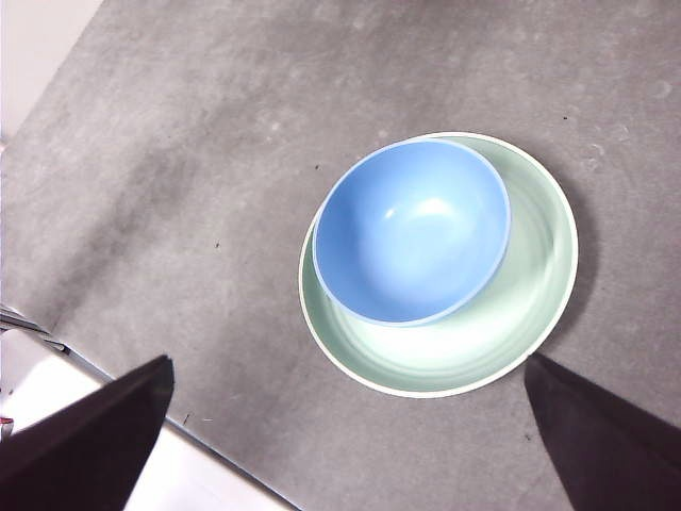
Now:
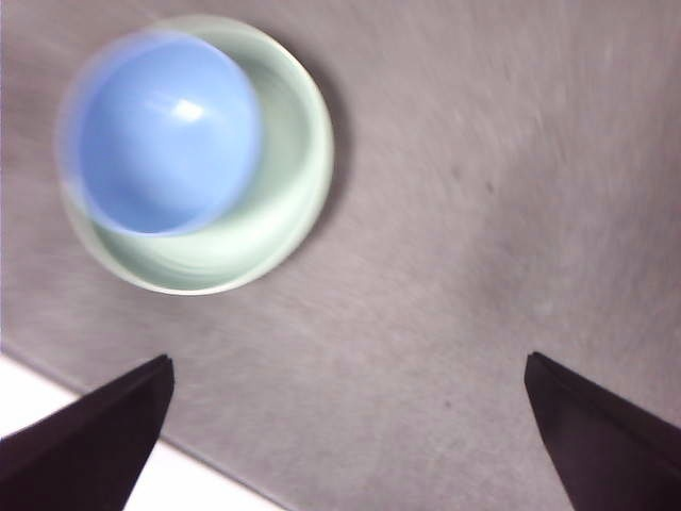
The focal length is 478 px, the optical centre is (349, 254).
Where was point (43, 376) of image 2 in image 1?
hidden
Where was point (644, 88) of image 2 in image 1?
out of view
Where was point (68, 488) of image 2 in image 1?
on the gripper
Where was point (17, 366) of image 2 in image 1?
hidden
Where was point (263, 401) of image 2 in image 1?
[339, 436]
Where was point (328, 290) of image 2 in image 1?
hidden
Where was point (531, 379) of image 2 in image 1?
on the gripper
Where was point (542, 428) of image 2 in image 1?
on the gripper
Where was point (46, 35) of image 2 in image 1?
[187, 146]
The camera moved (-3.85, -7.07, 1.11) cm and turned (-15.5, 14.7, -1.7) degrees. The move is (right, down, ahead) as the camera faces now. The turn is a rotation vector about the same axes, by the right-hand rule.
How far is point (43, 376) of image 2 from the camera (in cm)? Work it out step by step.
Same point in image 1: hidden, so can't triangulate
Depth by eye ≈ 37.0 cm
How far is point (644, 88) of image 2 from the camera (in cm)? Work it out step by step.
Same point in image 1: out of view, so can't triangulate
Depth by eye ≈ 32.3 cm
